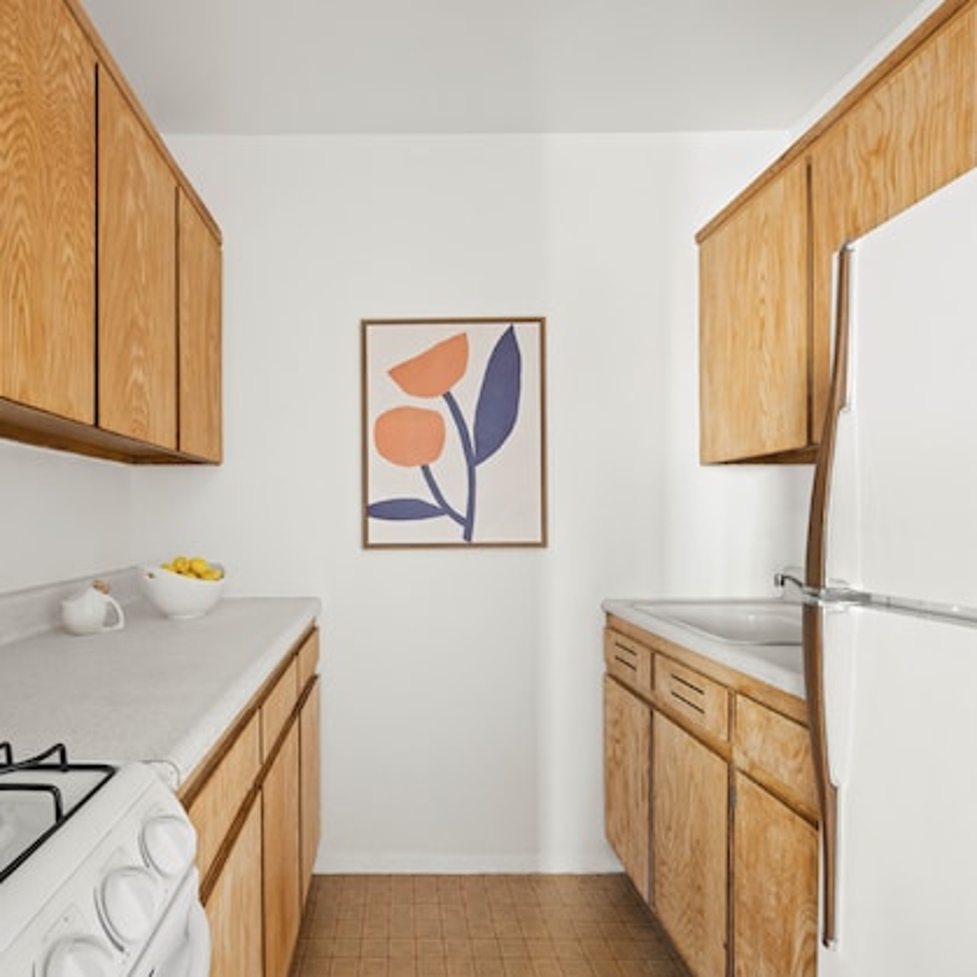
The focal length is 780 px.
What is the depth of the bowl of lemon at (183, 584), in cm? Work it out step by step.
Edges: (142, 578), (225, 578)
Physical size ≈ 23.7 cm
Size in pixels = 225 − 142 = 83 px
Distance from the camera = focal length × physical size / size in pixels = 780 × 23.7 / 83 = 222.7 cm
